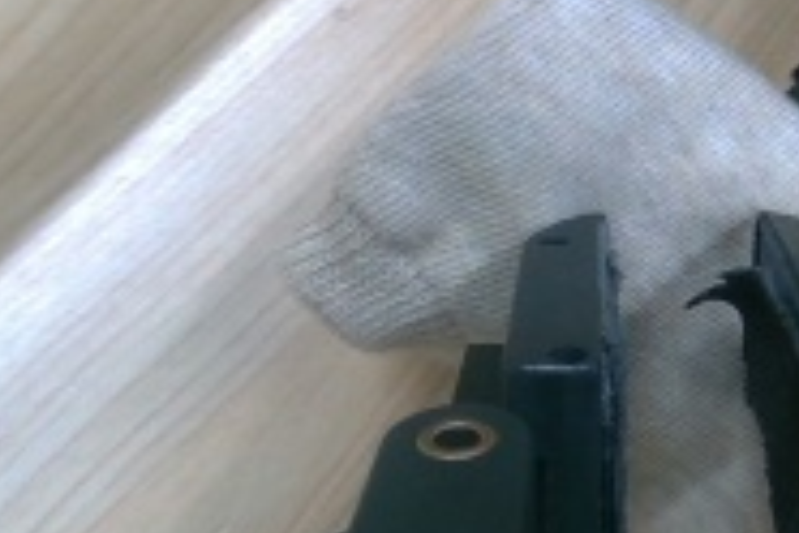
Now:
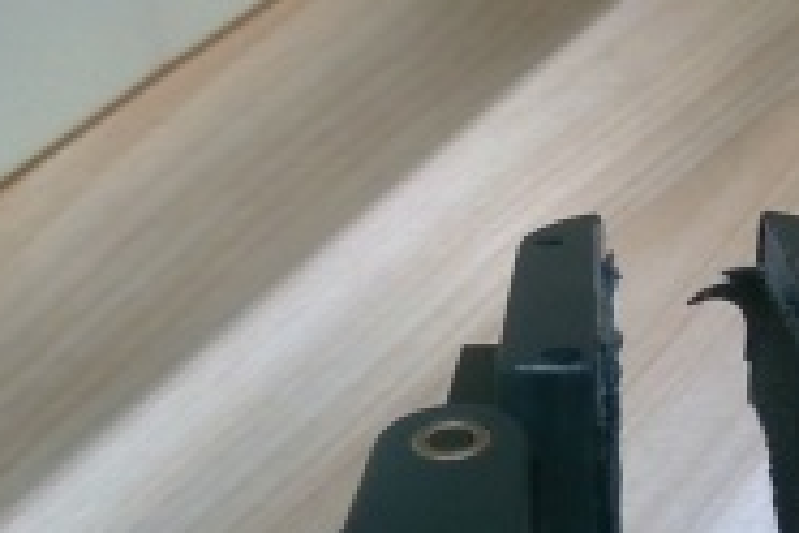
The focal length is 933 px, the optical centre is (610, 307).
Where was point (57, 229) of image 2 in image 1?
out of view
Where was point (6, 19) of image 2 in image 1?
out of view
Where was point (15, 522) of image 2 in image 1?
out of view
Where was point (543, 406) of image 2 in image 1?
on the gripper
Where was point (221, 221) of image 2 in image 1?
out of view
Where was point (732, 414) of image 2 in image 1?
out of view
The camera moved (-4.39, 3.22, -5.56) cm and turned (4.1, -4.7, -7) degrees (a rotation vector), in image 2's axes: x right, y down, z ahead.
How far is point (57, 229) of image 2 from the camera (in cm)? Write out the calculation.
In image 1: out of view, so can't triangulate
Estimated depth ≈ 15.7 cm
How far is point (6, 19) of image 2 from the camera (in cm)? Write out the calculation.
In image 1: out of view, so can't triangulate
Estimated depth ≈ 12.6 cm
